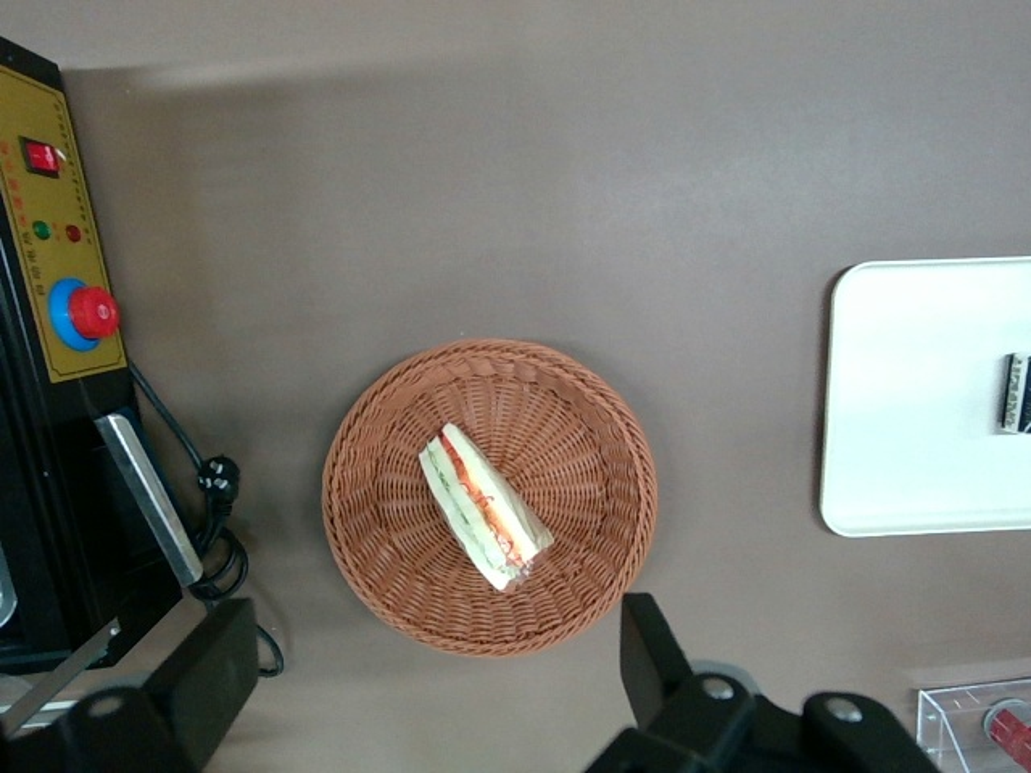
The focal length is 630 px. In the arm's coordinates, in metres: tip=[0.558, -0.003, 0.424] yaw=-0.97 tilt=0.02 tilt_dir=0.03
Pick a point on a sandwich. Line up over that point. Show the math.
Sandwich: at (492, 522)
Going straight down, the gripper lands at: (498, 386)
Gap right in the image: about -0.005 m
Gap up in the image: about -0.096 m
Image right, in the arm's axes = (cos(yaw), sin(yaw)) = (cos(-0.97), sin(-0.97)) = (0.565, -0.825)
Image up, in the arm's axes = (-sin(yaw), cos(yaw)) = (0.825, 0.565)
Move = gap right * image right + gap up * image up = -0.005 * (0.565, -0.825) + (-0.096) * (0.825, 0.565) = (-0.082, -0.050) m
New position = tip + move = (0.558, -0.003) + (-0.082, -0.050) = (0.476, -0.053) m
Distance to move = sqrt((-0.082)^2 + (-0.050)^2) = 0.096 m
Lined up before the move (within 0.02 m)? 0.096 >= 0.02, so no
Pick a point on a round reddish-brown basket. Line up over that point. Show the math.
Round reddish-brown basket: at (545, 419)
Going straight down, the gripper lands at: (498, 386)
Gap right in the image: about 0.042 m
Gap up in the image: about -0.030 m
Image right, in the arm's axes = (cos(yaw), sin(yaw)) = (cos(-0.97), sin(-0.97)) = (0.565, -0.825)
Image up, in the arm's axes = (-sin(yaw), cos(yaw)) = (0.825, 0.565)
Move = gap right * image right + gap up * image up = 0.042 * (0.565, -0.825) + (-0.030) * (0.825, 0.565) = (-0.001, -0.052) m
New position = tip + move = (0.558, -0.003) + (-0.001, -0.052) = (0.557, -0.055) m
Distance to move = sqrt((-0.001)^2 + (-0.052)^2) = 0.052 m
Lined up before the move (within 0.02 m)? 0.052 >= 0.02, so no
